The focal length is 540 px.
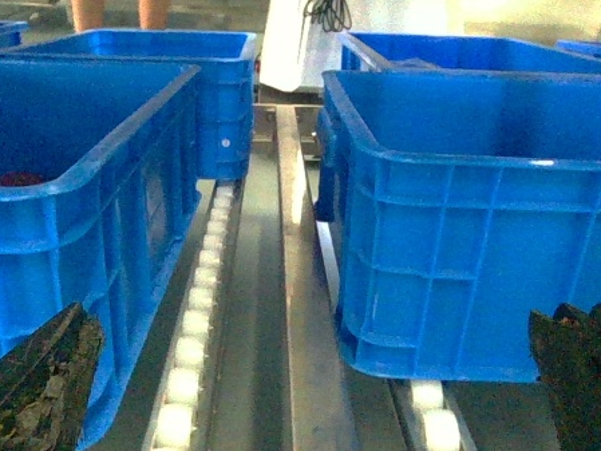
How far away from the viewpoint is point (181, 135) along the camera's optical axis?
56.8 centimetres

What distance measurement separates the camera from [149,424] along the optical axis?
1.167ft

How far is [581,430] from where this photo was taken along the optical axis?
0.091 m

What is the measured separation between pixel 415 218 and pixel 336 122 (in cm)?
16.0

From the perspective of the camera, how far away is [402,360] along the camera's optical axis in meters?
0.380

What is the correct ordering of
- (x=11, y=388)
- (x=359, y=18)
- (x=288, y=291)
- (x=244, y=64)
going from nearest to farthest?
(x=11, y=388)
(x=288, y=291)
(x=244, y=64)
(x=359, y=18)

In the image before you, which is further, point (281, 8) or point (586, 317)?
point (281, 8)

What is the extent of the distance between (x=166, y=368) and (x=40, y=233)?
0.181 meters

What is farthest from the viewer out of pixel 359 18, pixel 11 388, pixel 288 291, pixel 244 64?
pixel 359 18

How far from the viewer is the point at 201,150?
72.0 centimetres

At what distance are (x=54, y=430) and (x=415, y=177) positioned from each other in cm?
26.7

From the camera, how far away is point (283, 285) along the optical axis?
0.471m

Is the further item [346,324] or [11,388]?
[346,324]

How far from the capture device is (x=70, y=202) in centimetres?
26.8

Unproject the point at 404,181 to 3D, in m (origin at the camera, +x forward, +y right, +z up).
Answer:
(0.321, 0.061, 0.027)

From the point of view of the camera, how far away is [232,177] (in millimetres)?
738

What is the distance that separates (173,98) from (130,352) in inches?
8.60

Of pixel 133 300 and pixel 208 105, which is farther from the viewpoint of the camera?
pixel 208 105

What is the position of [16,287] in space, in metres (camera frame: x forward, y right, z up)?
(0.271, -0.144, -0.031)

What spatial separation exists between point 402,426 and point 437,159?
191mm

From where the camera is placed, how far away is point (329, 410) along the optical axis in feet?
1.094

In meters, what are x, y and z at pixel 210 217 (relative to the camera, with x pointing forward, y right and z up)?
(0.661, -0.110, 0.011)

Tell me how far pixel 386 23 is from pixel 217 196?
2.656ft
